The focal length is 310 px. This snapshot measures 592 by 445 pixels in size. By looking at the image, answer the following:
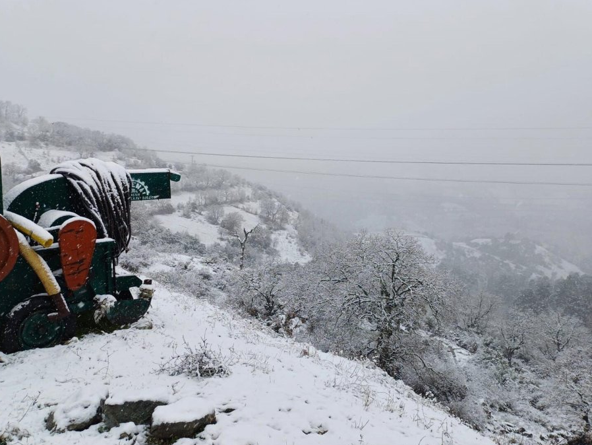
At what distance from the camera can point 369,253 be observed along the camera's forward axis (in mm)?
20412

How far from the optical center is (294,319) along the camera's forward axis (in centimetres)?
2026

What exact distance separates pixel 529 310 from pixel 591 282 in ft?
69.8

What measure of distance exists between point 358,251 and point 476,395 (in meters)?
11.2

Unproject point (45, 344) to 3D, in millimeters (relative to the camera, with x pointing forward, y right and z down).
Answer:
(5107, -4034, 1982)

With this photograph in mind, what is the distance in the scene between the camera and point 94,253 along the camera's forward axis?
18.7 ft

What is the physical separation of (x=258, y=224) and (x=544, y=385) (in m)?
42.1

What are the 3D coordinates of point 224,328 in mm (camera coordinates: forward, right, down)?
(7666, -1737, 2594)

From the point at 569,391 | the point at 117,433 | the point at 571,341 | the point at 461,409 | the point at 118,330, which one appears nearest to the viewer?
the point at 117,433

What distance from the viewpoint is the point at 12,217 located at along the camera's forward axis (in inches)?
186

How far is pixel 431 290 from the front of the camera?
1681cm

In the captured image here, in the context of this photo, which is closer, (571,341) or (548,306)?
(571,341)

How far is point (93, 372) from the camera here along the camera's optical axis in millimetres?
4562

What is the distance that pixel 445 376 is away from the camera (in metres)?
17.3

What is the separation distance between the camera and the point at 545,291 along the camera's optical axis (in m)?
53.0

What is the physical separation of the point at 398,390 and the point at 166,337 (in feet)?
15.9

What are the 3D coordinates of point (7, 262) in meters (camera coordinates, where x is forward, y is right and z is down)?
(4.58, -4.15, 0.58)

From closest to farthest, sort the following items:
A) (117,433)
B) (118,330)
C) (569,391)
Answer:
(117,433) < (118,330) < (569,391)

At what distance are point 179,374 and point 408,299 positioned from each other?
14910 millimetres

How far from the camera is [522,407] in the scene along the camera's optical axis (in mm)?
19433

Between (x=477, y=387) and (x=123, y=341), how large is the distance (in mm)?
22168

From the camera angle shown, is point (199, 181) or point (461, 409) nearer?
point (461, 409)

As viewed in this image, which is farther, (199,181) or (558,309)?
(199,181)
